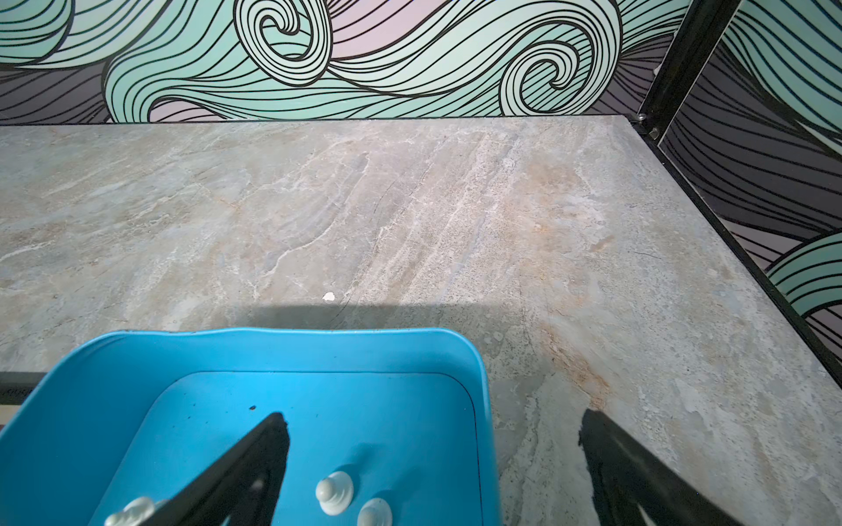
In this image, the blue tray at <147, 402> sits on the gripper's left.
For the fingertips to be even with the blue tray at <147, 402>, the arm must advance 0.053 metres.
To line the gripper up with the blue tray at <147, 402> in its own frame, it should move 0.157 metres to the left and 0.053 metres down.
